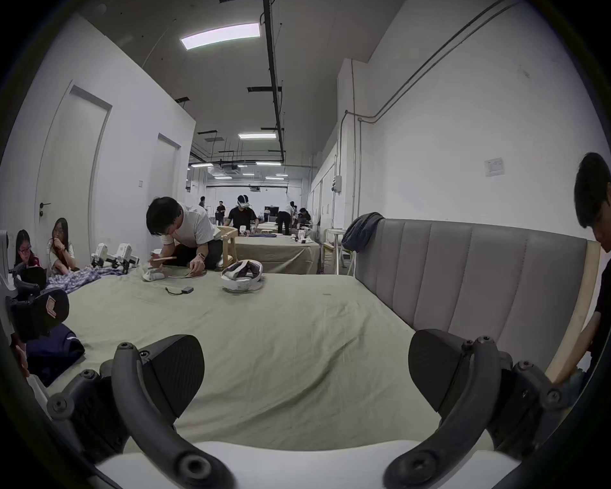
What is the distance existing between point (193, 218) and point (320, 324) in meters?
1.032

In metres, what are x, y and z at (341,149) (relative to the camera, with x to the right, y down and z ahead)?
(0.874, -2.291, 3.978)

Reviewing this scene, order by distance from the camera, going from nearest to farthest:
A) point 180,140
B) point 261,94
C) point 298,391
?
point 298,391 < point 180,140 < point 261,94

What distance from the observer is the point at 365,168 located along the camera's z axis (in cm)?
364.4

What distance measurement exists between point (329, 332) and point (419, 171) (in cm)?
258.0

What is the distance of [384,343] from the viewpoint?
1.535ft

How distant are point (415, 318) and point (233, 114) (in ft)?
26.186

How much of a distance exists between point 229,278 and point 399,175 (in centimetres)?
301.0

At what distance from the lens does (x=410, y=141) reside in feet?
7.425

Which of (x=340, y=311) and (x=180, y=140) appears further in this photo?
(x=180, y=140)

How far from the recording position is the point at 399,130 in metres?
2.494

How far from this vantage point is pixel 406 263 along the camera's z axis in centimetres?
61.1

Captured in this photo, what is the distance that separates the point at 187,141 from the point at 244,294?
4098 mm

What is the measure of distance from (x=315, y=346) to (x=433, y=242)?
467 mm

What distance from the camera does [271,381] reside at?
323 millimetres

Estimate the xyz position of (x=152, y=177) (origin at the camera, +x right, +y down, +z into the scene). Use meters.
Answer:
(-2.634, -1.153, 2.296)

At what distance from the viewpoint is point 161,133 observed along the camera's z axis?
215.1 cm

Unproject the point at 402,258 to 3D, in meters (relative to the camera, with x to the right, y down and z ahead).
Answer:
(0.370, 0.055, 0.634)

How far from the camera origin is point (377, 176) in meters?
3.488

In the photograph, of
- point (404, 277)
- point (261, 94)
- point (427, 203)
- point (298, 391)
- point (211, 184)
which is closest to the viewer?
point (298, 391)

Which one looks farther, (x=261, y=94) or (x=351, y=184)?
(x=261, y=94)

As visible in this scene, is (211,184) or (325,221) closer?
(325,221)

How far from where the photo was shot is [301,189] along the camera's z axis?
24.325ft
